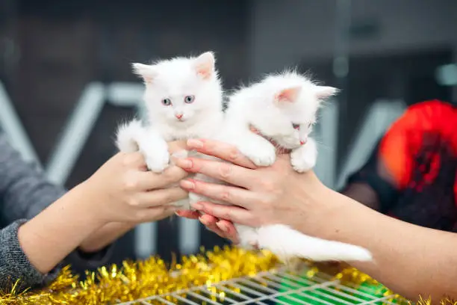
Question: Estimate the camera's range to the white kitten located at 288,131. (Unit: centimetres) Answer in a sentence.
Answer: The white kitten located at 288,131 appears at a camera distance of 83.8 cm.

